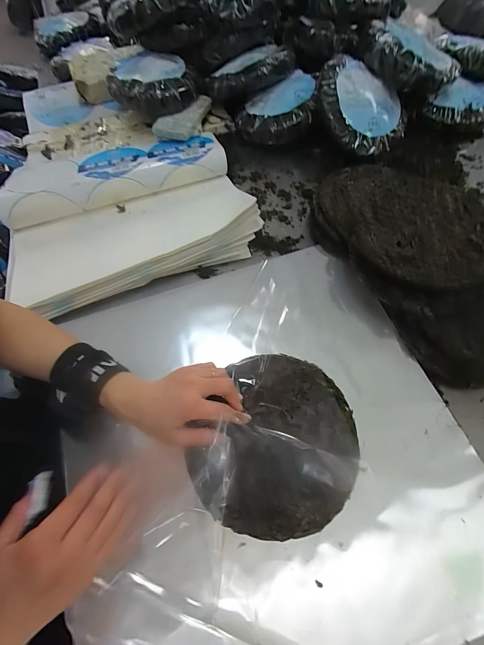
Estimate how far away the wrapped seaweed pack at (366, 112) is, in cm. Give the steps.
Opposite edges: (326, 63), (401, 138)
Real span ≈ 21.3 cm
Span in the image = sqrt((401 - 326)^2 + (138 - 63)^2) = 106 px
Focal length ≈ 280 px
Depth = focal length * real span / span in the image = 280 * 21.3 / 106 = 56.3 cm
